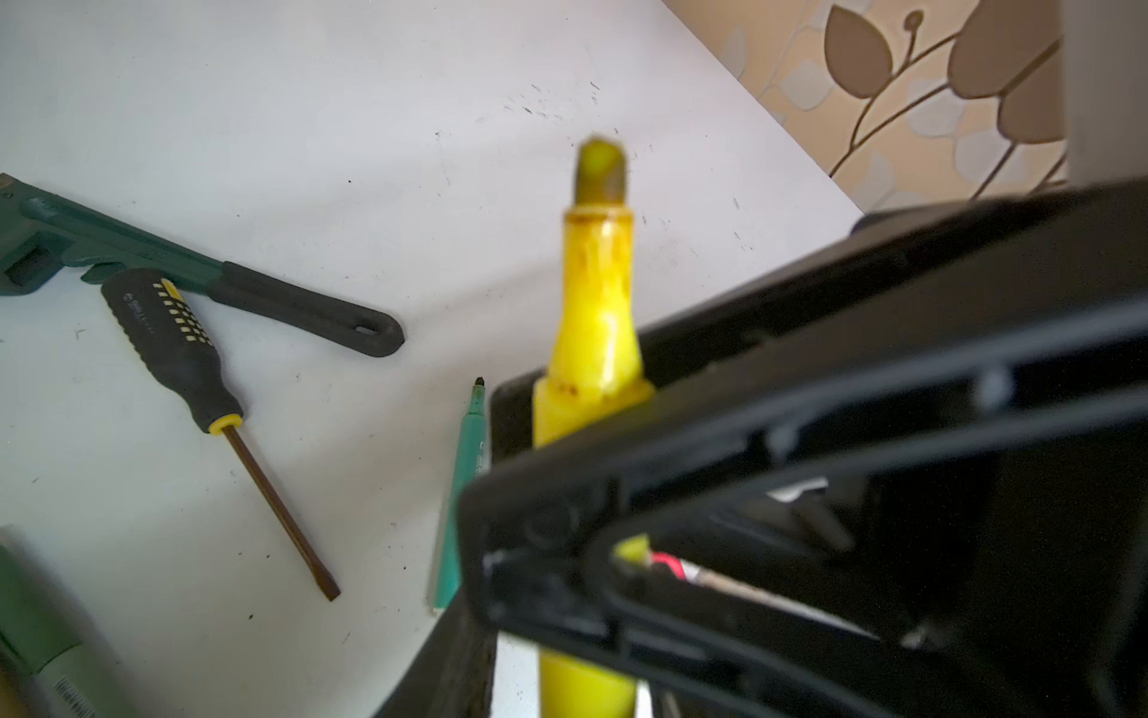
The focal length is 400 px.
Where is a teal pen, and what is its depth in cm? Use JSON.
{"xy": [472, 435], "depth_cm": 22.9}
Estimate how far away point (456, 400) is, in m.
0.25
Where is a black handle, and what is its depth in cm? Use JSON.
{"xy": [344, 322], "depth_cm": 23.6}
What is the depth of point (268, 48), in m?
0.34
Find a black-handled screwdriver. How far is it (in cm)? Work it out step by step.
Location: (173, 345)
Edge pixels: (124, 271), (337, 595)
Size in pixels = √((337 − 124)² + (595 − 271)²) = 388 px
True size ≈ 18.7 cm
Distance from the camera = focal length × true size ÷ size in pixels = 400 × 18.7 ÷ 388 = 19.3 cm
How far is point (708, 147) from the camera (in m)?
0.44
